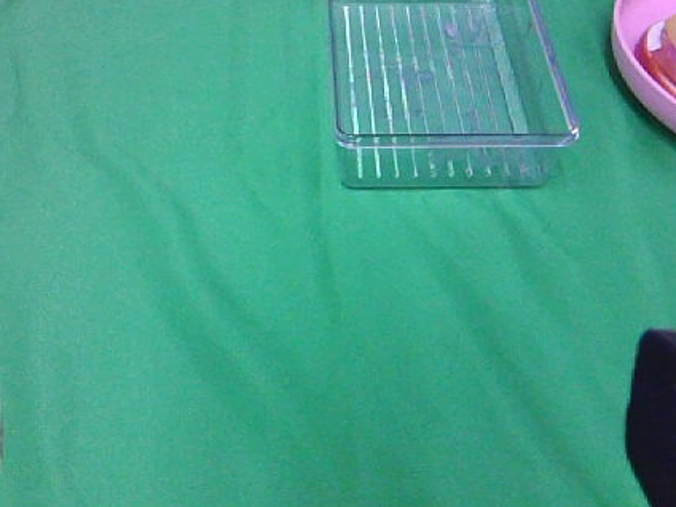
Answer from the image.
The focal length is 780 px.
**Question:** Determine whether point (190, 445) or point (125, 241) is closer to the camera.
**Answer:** Point (190, 445)

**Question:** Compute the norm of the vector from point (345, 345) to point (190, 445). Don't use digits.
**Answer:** Three inches

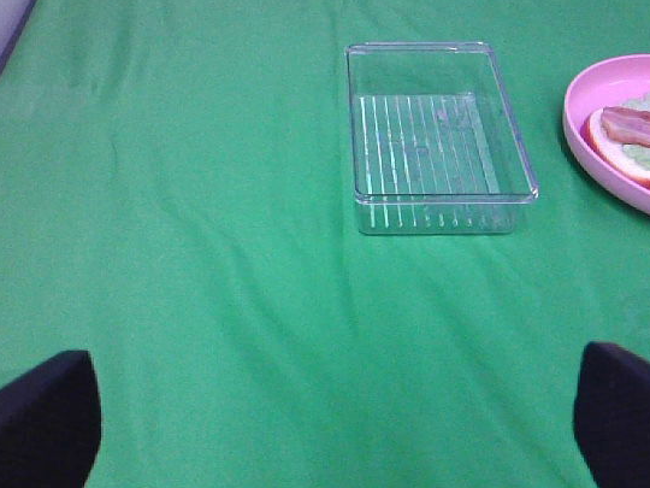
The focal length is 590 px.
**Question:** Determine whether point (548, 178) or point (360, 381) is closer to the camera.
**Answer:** Point (360, 381)

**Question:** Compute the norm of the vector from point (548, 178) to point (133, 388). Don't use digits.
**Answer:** Fourteen inches

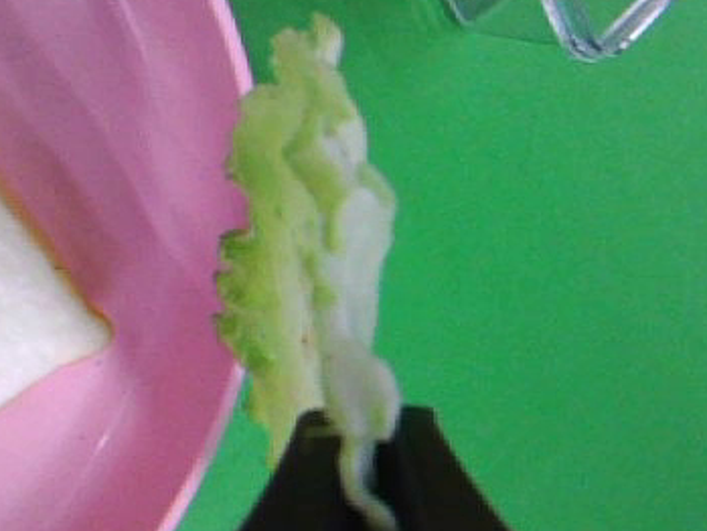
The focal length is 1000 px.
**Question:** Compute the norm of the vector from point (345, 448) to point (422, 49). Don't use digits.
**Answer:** Seven inches

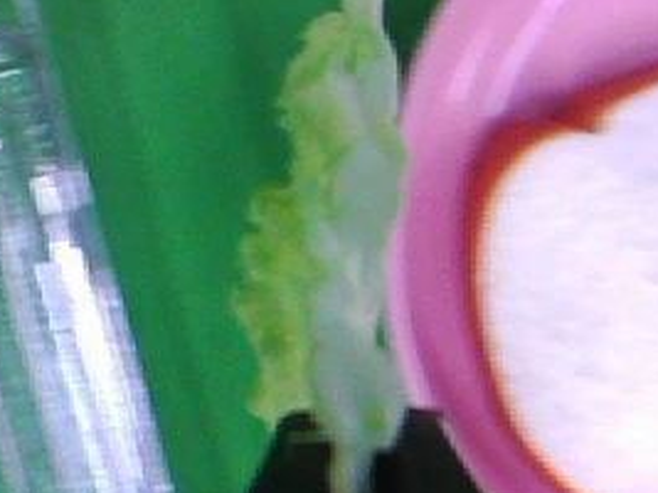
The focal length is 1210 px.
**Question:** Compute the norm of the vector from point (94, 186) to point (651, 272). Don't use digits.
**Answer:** Five inches

